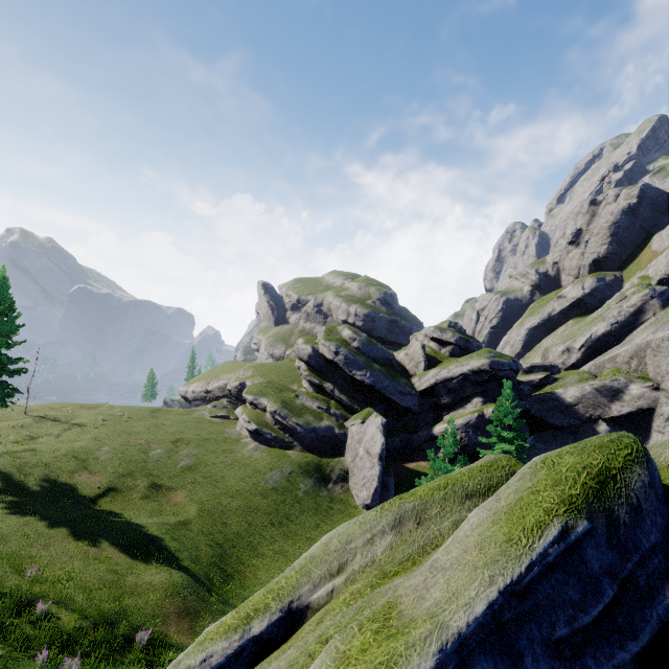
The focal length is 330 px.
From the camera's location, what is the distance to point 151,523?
81.3ft

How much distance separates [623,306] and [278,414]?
4926cm

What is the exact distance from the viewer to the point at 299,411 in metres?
41.4

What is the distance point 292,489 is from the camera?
33.0 metres

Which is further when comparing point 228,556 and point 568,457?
point 228,556

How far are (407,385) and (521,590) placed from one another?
39798mm

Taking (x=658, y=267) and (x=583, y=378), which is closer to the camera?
(x=583, y=378)

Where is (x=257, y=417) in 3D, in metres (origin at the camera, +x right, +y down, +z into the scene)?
(-9.42, 10.19, 41.03)

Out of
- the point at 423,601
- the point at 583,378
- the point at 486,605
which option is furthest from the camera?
the point at 583,378

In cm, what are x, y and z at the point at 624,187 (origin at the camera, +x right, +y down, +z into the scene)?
(6374, -3227, 7350)

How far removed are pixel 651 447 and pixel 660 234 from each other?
8470 cm

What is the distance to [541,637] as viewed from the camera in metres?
2.76

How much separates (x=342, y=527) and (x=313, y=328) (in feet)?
227

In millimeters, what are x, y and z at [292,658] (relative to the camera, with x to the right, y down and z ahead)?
(-468, 3578, 3699)

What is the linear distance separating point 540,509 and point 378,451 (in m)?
32.0

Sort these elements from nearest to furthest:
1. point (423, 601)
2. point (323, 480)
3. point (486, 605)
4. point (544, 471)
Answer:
1. point (486, 605)
2. point (423, 601)
3. point (544, 471)
4. point (323, 480)

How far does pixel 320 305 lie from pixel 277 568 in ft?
182

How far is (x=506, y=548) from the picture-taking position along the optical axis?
3098 mm

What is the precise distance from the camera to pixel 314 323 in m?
74.8

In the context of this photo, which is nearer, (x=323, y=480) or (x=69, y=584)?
(x=69, y=584)

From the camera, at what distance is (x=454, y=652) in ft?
8.75

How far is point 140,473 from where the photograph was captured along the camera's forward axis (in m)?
31.2

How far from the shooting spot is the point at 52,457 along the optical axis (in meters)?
30.1
